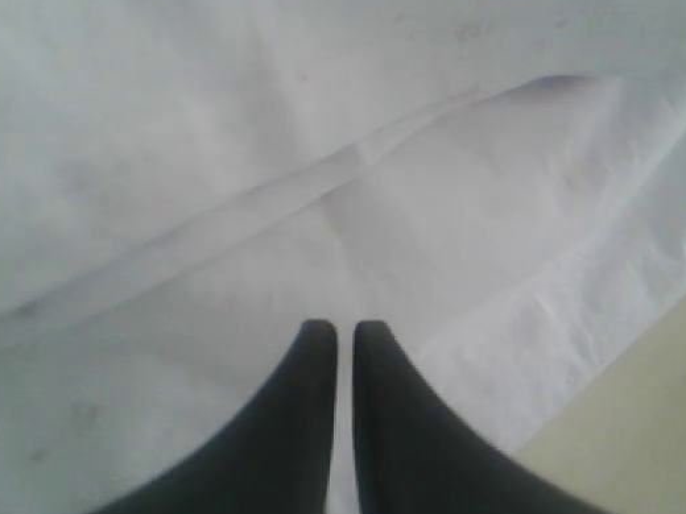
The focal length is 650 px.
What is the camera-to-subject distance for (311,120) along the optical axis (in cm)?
16.8

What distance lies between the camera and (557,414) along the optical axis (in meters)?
0.25

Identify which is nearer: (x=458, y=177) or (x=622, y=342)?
(x=458, y=177)

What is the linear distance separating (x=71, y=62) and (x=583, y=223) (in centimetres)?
17.7

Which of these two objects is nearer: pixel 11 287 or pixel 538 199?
pixel 11 287

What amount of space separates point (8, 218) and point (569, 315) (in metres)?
0.19

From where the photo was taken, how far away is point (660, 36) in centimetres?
24.2

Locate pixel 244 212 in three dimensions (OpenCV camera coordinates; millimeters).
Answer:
(-25, -11, 164)

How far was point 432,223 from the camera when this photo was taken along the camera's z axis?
197 mm

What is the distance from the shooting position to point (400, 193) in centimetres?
18.9

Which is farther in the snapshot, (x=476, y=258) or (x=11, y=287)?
(x=476, y=258)

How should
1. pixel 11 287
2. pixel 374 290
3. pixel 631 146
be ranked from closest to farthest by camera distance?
pixel 11 287, pixel 374 290, pixel 631 146

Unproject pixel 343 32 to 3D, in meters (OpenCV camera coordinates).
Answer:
(0.000, -0.060, 0.172)

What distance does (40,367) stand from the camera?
146 millimetres

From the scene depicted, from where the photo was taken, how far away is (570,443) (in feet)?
0.84

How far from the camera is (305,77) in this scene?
167 mm

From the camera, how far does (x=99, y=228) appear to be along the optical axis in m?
0.14

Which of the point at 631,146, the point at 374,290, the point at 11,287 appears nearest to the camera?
the point at 11,287

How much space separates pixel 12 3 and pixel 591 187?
190 mm

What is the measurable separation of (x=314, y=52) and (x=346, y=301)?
69 mm

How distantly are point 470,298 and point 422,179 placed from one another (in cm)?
4.5

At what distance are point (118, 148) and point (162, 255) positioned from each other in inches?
1.04

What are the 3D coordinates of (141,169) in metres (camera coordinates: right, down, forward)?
(-0.046, -0.020, 0.149)
